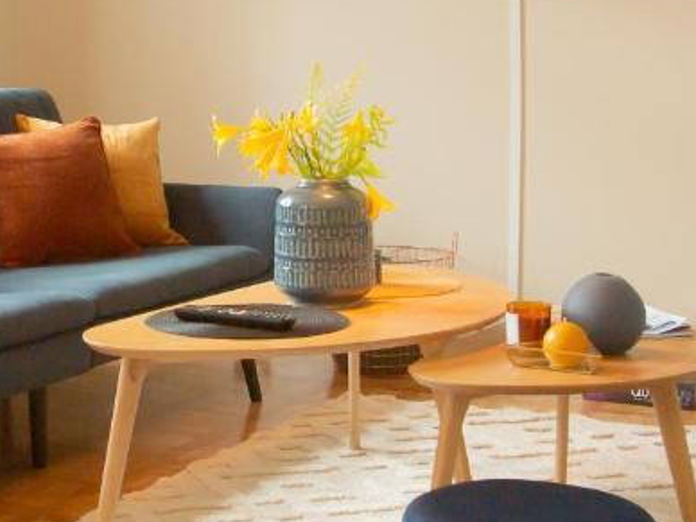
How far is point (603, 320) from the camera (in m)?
2.77
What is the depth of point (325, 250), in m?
3.03
